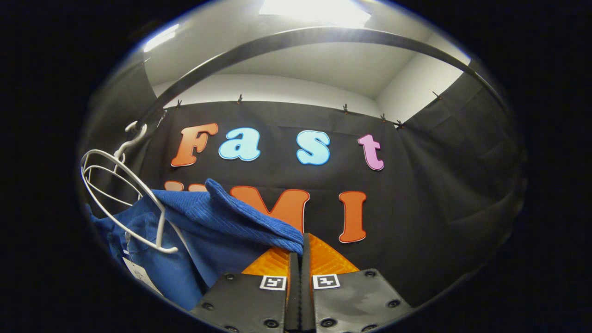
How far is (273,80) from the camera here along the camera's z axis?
1435 millimetres

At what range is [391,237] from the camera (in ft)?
2.07

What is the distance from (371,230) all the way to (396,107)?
159.1 cm

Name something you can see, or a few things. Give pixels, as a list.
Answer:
- dark rail [324, 34]
- blue garment [222, 217]
- hangers [122, 203]

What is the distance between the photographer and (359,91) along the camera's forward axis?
1.59 meters

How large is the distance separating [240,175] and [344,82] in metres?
1.73

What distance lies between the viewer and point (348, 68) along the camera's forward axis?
126.4 centimetres

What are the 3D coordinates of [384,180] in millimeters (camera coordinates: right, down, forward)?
(530, 73, 787)

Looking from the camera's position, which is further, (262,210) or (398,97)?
(398,97)

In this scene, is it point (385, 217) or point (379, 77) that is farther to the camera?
point (379, 77)

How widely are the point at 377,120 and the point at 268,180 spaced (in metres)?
0.99

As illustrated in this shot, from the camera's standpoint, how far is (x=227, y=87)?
4.349 ft

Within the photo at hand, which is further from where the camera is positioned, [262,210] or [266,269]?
[262,210]

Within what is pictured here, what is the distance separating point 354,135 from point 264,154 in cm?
59.1

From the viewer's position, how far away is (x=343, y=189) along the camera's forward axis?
73.1cm

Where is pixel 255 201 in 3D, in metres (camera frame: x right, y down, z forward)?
(-0.198, 0.172, 0.671)

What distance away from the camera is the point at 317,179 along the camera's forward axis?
0.74 meters

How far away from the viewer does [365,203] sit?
704 millimetres
